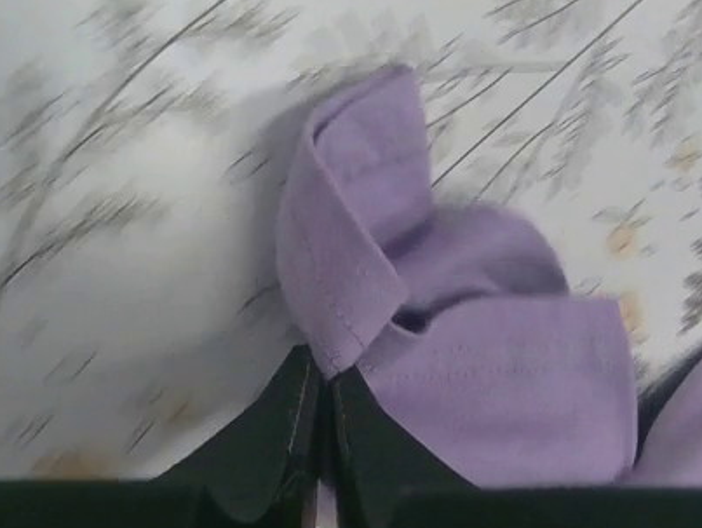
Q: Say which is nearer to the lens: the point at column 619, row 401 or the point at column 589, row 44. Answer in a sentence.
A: Between the point at column 619, row 401 and the point at column 589, row 44, the one closer to the camera is the point at column 589, row 44.
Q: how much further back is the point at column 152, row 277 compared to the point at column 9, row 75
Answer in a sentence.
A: The depth gap between the point at column 9, row 75 and the farther point at column 152, row 277 is 2.3 cm.
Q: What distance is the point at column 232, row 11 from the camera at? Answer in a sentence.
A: Seen from the camera, the point at column 232, row 11 lies at a depth of 13.3 cm.
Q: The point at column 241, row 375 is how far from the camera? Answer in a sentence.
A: The depth of the point at column 241, row 375 is 15.7 cm.
